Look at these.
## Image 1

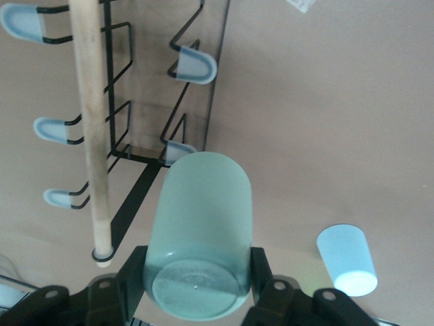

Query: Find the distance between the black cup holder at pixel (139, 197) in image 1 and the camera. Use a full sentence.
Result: Seen from the camera, the black cup holder at pixel (139, 197) in image 1 lies at a depth of 0.306 m.
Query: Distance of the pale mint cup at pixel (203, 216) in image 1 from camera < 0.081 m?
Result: no
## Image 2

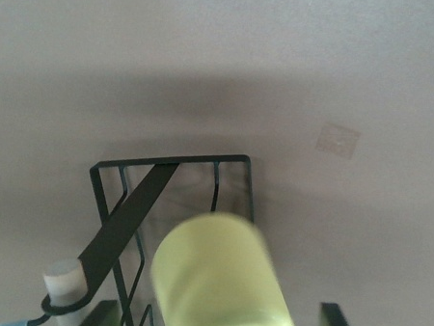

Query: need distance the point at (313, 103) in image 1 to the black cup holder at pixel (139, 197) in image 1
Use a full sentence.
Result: The point at (313, 103) in image 1 and the black cup holder at pixel (139, 197) in image 1 are 0.237 m apart.
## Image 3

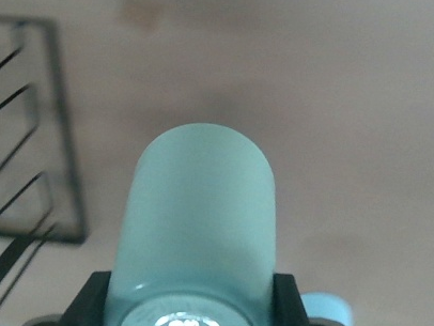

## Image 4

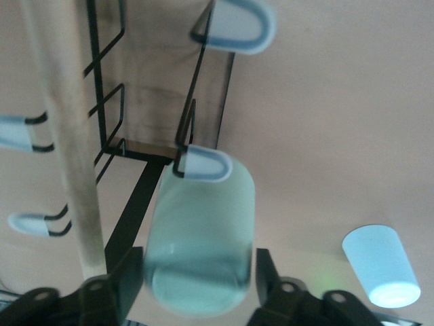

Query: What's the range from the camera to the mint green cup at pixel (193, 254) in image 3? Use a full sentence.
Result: Relative to the camera, the mint green cup at pixel (193, 254) in image 3 sits at a depth of 0.127 m.
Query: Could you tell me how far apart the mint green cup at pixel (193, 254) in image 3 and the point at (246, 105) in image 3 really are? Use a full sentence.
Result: The estimated distance from the point at (246, 105) in image 3 to the mint green cup at pixel (193, 254) in image 3 is 0.227 m.
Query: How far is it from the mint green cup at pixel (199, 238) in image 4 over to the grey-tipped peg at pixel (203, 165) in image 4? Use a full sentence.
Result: The estimated distance from the grey-tipped peg at pixel (203, 165) in image 4 to the mint green cup at pixel (199, 238) in image 4 is 0.038 m.
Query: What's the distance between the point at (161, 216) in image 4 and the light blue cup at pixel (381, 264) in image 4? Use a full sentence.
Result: The light blue cup at pixel (381, 264) in image 4 lies at a distance from the point at (161, 216) in image 4 of about 0.304 m.
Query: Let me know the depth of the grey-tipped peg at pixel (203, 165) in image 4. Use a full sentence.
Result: Looking through the camera, the grey-tipped peg at pixel (203, 165) in image 4 is about 0.140 m away.
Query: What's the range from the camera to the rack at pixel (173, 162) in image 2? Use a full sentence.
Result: The rack at pixel (173, 162) in image 2 is at a depth of 0.304 m.
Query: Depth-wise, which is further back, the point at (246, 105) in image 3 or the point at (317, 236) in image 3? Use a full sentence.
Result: Ranking the point at (246, 105) in image 3 and the point at (317, 236) in image 3 by depth, the farther comes out as the point at (317, 236) in image 3.
